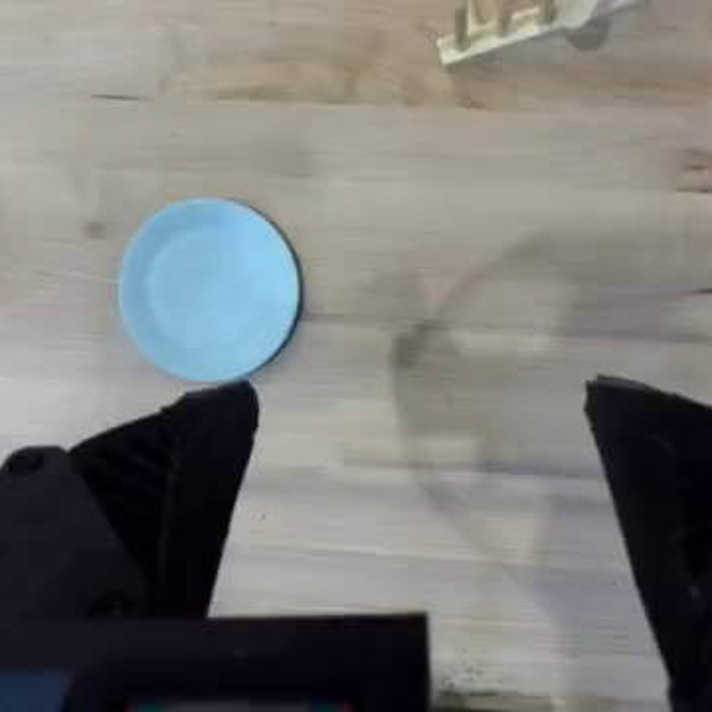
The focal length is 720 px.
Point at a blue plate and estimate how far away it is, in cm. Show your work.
Pixel: (212, 279)
Opposite edges: (119, 290), (299, 290)
Size in the image = 299 - 119 = 180 px
True size: about 11.6 cm
Depth = focal length * true size / size in the image = 720 * 11.6 / 180 = 46.4 cm
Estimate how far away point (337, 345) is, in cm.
45.6
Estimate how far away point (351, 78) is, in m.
0.446
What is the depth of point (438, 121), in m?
0.443
